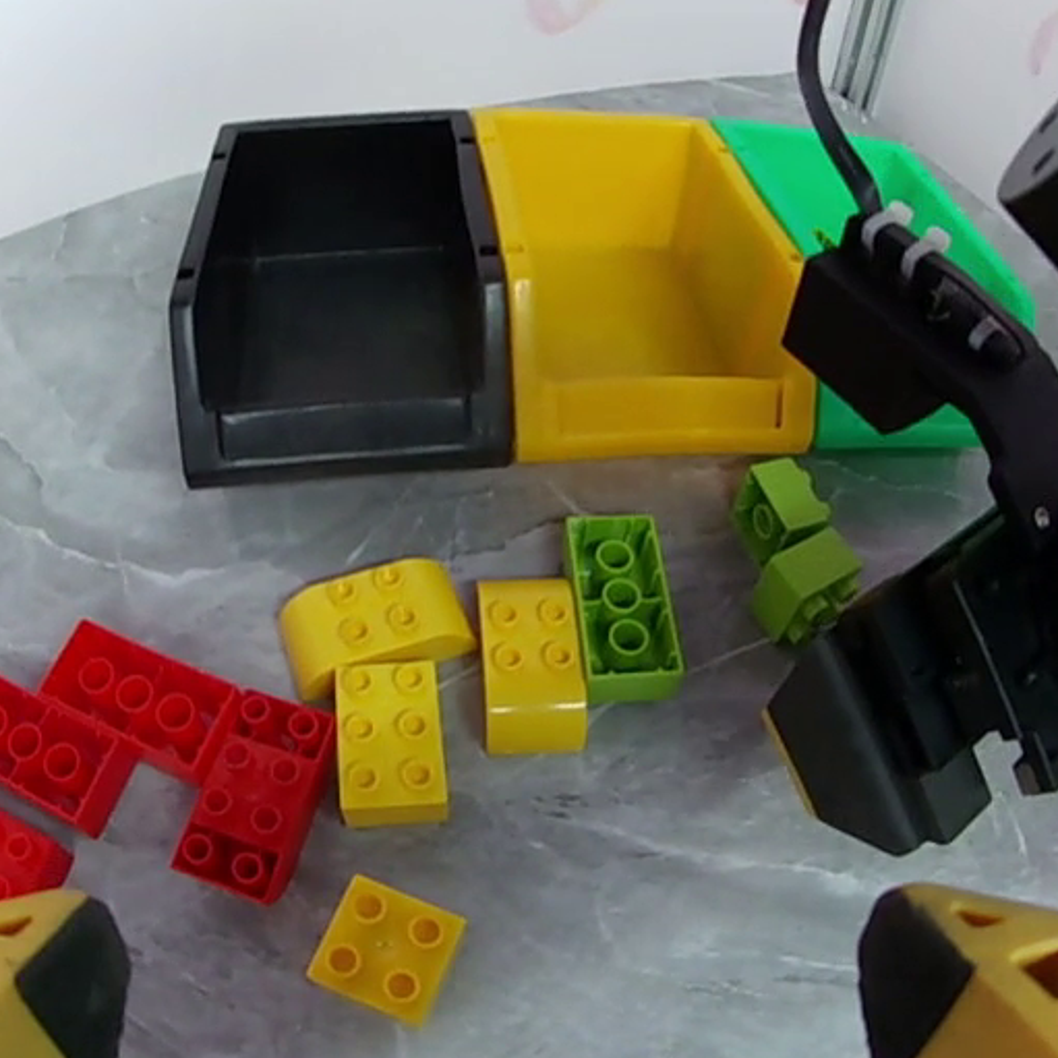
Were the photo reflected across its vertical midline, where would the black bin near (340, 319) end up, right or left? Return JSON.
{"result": "right"}
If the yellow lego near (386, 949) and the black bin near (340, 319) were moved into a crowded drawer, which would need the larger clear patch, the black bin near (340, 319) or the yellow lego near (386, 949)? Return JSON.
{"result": "the black bin"}
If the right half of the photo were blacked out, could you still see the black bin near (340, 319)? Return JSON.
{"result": "yes"}
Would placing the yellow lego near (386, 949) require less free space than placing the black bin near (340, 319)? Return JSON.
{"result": "yes"}
